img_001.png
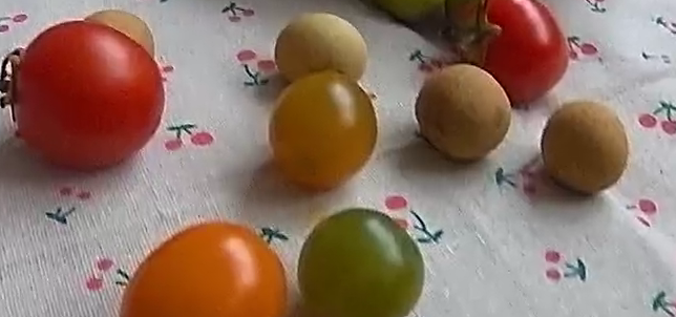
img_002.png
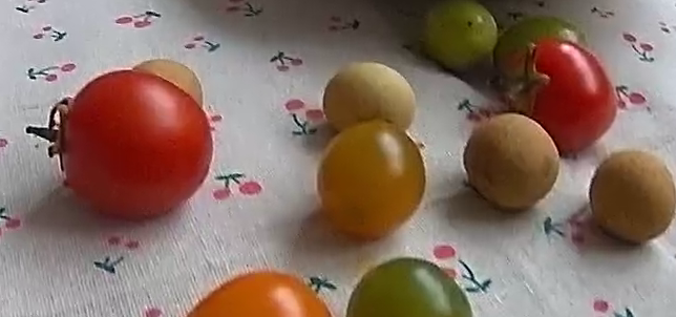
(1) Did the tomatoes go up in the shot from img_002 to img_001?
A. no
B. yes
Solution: B.
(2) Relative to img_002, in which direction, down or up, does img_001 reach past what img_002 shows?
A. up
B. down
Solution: B.
